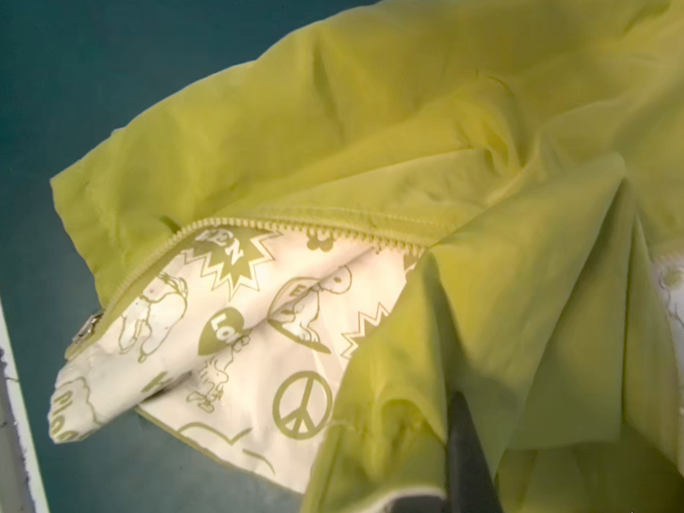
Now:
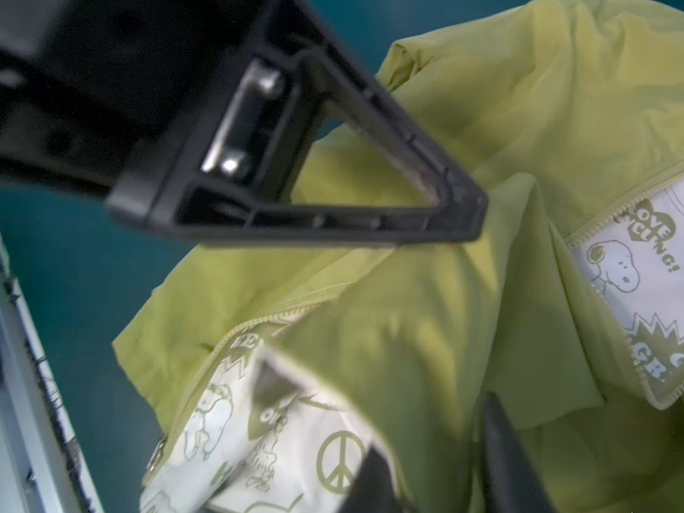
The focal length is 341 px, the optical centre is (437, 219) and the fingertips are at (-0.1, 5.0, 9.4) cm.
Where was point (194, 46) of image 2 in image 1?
out of view
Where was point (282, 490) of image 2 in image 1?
[229, 416]
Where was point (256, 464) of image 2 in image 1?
[203, 377]
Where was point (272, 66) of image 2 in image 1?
out of view
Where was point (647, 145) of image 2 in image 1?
out of view
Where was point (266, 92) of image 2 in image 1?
out of view
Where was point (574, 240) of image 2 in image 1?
[656, 255]
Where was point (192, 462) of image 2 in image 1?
[125, 356]
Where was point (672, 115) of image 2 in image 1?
out of view
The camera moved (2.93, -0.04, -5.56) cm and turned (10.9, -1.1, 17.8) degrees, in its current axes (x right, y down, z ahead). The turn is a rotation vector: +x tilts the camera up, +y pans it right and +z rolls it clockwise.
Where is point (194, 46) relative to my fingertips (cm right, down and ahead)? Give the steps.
Same point in image 1: out of view, so can't triangulate
Estimated depth ≈ 7.8 cm
Right of the camera ≈ -5.6 cm
Down from the camera ≈ -3.7 cm
From the fingertips = (right, down, depth) − fingertips = (-5.6, -3.7, 7.8) − (-0.1, 5.0, 9.4) = (-5.5, -8.7, -1.6) cm
Between the fingers? no
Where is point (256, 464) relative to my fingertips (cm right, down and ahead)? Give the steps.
Same point in image 1: (203, 377)
Lens distortion: small, but non-square pixels can throw off triangulation
Estimated depth ≈ 21.7 cm
Right of the camera ≈ -11.6 cm
Down from the camera ≈ 14.6 cm
From the fingertips = (right, down, depth) − fingertips = (-11.6, 14.6, 21.7) − (-0.1, 5.0, 9.4) = (-11.5, 9.6, 12.3) cm
Between the fingers? no
